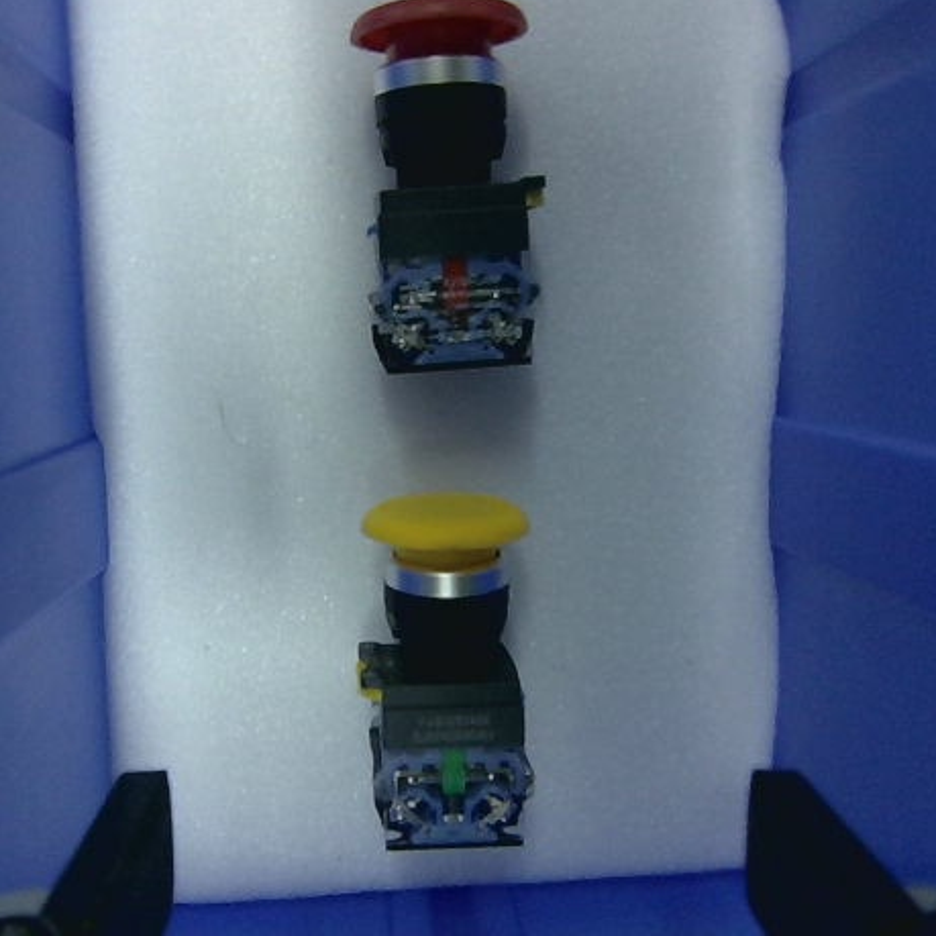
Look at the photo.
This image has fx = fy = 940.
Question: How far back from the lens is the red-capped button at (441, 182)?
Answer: 20.1 centimetres

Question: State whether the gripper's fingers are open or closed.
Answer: Open

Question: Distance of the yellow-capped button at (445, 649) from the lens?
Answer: 20.8 centimetres

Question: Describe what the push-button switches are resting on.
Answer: The push-button switches are lying on a white foam sheet inside a blue bin.

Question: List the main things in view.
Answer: Two push-button switches, white foam, blue bin, black gripper fingers

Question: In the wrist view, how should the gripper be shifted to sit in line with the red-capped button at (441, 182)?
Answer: left by 0.3 centimetres; up by 11.0 centimetres

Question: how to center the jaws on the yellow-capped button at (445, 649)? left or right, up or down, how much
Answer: left by 0.1 centimetres; up by 0.9 centimetres

